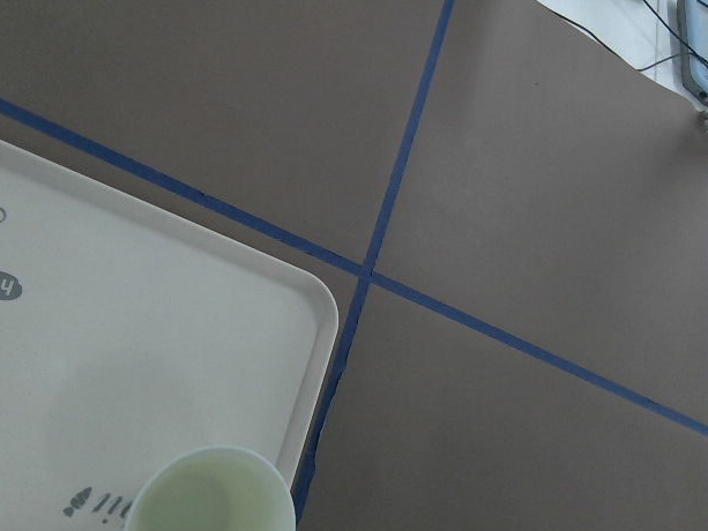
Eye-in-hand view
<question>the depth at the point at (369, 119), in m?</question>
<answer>0.459 metres</answer>
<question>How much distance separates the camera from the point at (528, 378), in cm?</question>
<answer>44.6 centimetres</answer>
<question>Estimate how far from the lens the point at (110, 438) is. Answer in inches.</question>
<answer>12.2 inches</answer>
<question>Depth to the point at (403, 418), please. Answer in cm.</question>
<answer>39.0 centimetres</answer>
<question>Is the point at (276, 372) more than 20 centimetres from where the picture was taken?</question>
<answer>Yes</answer>
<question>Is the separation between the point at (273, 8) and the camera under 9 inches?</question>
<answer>No</answer>
